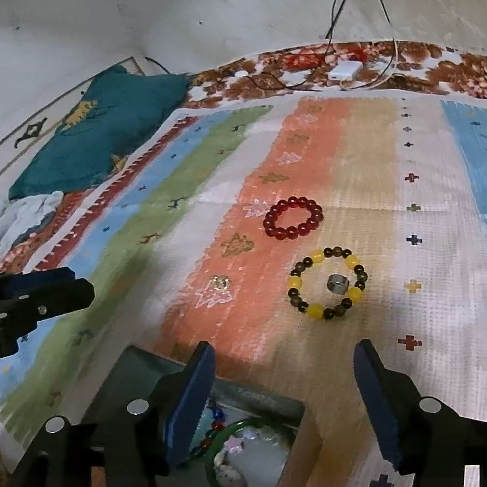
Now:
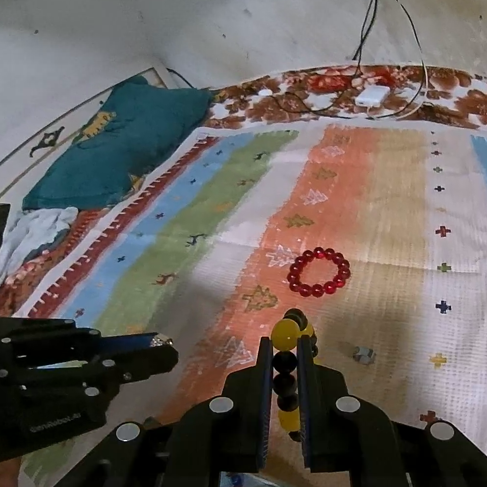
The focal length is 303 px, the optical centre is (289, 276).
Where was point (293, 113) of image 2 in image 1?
[268, 90]
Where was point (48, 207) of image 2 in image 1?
[35, 193]
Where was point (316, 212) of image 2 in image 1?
[291, 170]
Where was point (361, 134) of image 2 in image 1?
[334, 103]
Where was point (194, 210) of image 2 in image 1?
[175, 179]
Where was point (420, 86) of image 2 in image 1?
[391, 59]
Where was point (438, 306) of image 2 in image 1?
[409, 239]
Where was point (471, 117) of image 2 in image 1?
[441, 84]
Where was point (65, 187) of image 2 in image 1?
[51, 173]
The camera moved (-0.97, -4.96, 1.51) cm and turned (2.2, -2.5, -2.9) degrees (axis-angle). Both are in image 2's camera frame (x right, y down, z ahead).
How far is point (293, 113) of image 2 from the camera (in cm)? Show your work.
In image 1: (268, 90)
Lens distortion: too large to triangulate
Estimated depth ≈ 73.5 cm
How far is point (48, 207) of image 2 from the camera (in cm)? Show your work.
In image 1: (35, 193)
Lens distortion: too large to triangulate
Estimated depth ≈ 60.2 cm
